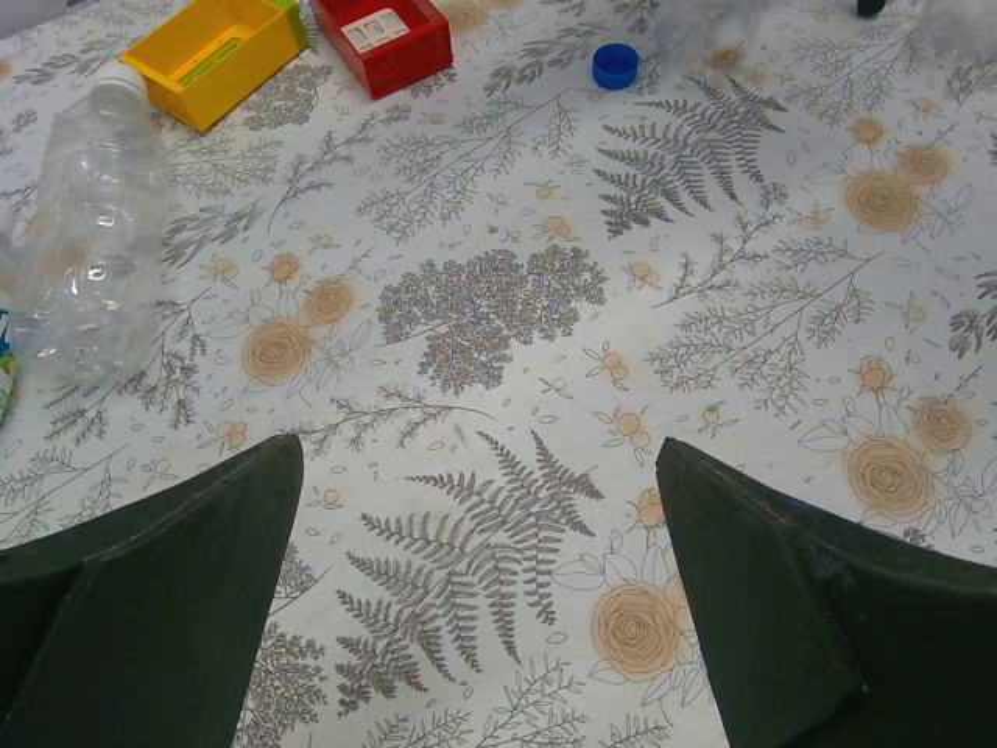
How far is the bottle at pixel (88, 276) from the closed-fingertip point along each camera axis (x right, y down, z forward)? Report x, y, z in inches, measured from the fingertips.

[-9.6, -3.2, 8.8]

